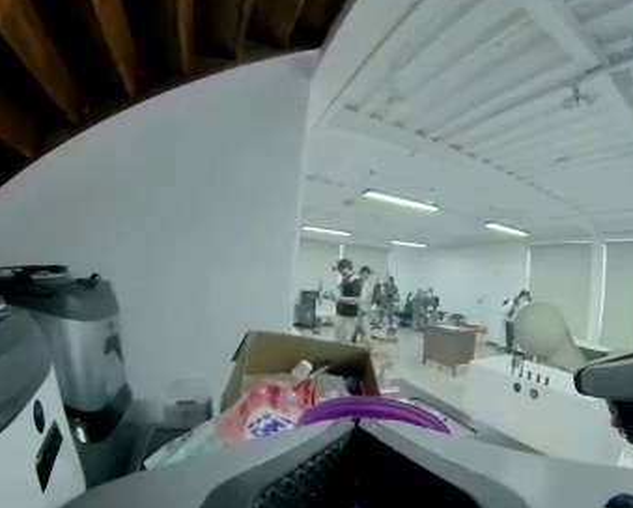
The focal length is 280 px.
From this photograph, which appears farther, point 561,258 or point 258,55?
point 561,258

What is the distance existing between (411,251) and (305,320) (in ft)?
8.08

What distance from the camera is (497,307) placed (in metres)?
4.46

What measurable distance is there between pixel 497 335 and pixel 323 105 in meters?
4.70

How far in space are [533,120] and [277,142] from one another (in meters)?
2.08

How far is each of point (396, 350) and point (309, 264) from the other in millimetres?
2219

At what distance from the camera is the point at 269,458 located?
71 mm

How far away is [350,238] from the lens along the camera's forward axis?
5.12 metres

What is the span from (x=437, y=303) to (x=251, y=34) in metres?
4.88

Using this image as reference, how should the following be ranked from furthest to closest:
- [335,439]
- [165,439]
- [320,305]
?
[320,305] → [165,439] → [335,439]

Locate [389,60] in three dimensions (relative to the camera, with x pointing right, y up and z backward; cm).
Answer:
(45.2, 130.7, -167.2)

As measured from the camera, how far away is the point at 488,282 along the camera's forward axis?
4.69 m

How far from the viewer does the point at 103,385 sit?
2.662 feet

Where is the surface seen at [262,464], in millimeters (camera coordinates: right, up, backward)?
(-17, -59, -68)

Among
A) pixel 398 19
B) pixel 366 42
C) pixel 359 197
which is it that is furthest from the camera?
pixel 359 197

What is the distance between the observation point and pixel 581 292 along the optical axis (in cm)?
362.8

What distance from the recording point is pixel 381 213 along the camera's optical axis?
4.66m

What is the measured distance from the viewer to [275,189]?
151.7 centimetres

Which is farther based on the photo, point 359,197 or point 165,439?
point 359,197

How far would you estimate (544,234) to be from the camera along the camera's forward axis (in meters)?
4.23

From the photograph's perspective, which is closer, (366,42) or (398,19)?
(398,19)

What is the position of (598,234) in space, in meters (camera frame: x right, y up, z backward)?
(4.855, 0.464, -3.529)

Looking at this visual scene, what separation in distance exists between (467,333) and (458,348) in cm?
31.1
